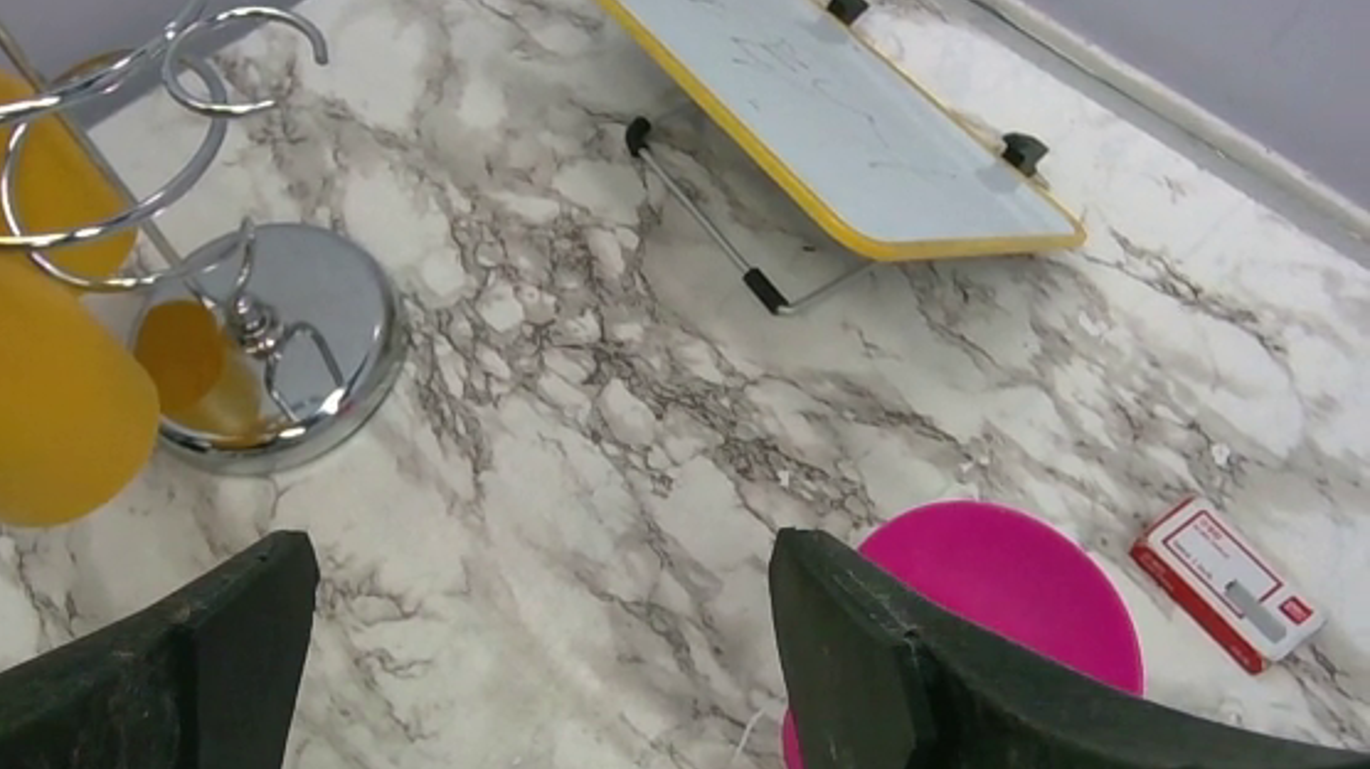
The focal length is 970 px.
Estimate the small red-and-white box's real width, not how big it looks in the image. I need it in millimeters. about 40 mm
